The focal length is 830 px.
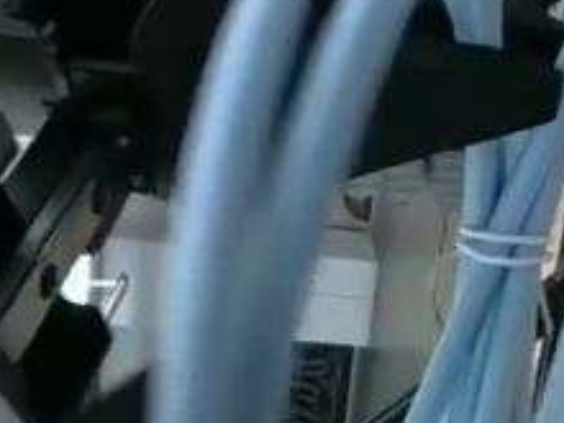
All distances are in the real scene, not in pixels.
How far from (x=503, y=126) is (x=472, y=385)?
0.192 ft

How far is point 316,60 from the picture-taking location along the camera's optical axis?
0.087 metres

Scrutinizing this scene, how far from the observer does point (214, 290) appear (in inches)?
3.19

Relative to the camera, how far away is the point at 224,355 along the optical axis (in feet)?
0.267

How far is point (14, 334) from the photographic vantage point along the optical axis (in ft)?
0.454

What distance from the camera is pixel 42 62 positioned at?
172 millimetres

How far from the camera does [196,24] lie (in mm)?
154

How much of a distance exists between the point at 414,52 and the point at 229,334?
0.091 meters

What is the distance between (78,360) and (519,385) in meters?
0.094

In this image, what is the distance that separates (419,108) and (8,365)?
8.8 centimetres

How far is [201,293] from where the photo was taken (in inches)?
3.20

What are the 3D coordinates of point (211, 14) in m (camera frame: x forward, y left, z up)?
(0.157, 0.013, 0.037)

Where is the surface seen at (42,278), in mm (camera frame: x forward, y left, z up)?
(147, 42, -12)

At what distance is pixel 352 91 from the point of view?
0.085m

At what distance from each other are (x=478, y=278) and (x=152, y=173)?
0.075 meters

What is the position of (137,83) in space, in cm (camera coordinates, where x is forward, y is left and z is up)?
(15.4, 2.7, 2.4)

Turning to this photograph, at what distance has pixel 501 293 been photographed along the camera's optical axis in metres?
0.183

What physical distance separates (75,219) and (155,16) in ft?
0.132
